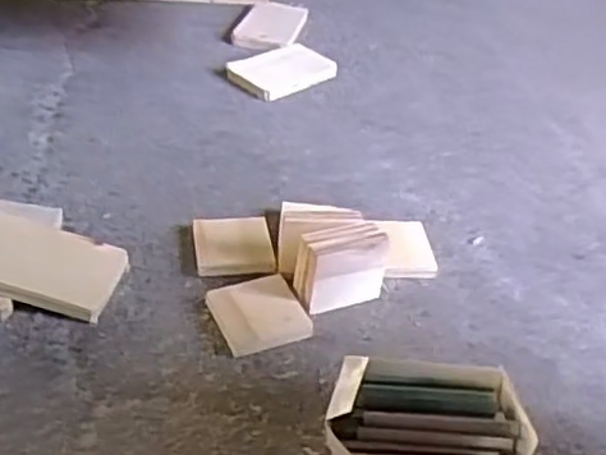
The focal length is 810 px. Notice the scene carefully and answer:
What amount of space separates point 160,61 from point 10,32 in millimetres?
213

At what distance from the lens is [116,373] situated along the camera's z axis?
0.67 metres

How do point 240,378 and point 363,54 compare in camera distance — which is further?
point 363,54

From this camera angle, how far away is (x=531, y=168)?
96.5 centimetres

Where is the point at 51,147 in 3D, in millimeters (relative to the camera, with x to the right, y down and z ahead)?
(-285, -91, 918)

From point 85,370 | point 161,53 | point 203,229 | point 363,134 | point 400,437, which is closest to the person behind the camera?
point 400,437

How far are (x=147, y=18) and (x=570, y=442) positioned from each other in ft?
2.66

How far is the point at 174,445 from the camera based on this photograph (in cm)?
61.6

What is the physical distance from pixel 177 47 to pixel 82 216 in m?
0.40

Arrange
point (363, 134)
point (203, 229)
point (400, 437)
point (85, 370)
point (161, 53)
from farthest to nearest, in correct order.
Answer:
point (161, 53) → point (363, 134) → point (203, 229) → point (85, 370) → point (400, 437)

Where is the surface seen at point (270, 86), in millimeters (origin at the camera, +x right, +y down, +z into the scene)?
(-42, -180, 1032)

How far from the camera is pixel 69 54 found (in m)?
1.08

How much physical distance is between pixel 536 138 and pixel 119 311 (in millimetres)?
574

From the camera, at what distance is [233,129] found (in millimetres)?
973

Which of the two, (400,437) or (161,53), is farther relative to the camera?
(161,53)

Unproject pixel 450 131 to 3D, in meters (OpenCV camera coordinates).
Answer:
(0.185, -0.121, 1.013)

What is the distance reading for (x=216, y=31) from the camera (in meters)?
1.14

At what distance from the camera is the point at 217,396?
25.99 inches

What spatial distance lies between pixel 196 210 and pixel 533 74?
56.5cm

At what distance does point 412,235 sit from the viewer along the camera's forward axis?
818 mm

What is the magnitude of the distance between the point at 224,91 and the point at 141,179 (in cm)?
22.5

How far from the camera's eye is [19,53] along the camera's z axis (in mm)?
1067

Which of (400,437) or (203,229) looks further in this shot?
(203,229)
